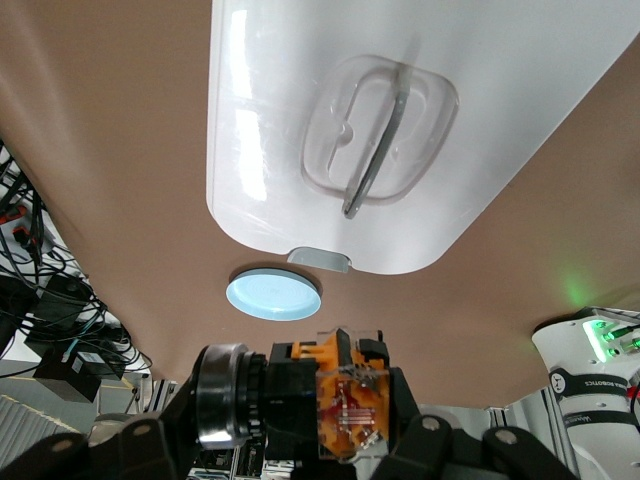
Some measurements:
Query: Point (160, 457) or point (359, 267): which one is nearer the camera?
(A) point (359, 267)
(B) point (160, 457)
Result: B
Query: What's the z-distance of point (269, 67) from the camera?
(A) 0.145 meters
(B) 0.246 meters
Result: B
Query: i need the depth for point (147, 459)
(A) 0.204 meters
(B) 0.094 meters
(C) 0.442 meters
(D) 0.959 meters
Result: B
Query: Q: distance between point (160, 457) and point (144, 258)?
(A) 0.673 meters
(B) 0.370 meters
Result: A
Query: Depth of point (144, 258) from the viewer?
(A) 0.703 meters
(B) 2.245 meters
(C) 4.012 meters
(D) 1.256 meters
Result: A
